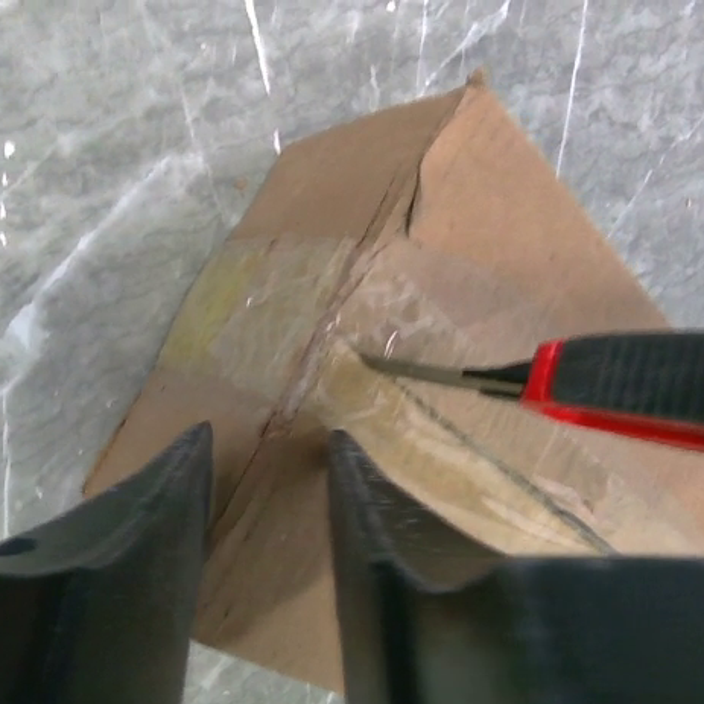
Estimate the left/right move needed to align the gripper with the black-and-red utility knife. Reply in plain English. About 6.9 centimetres right, I think.
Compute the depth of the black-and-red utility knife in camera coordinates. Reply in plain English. About 9.1 centimetres from the camera.
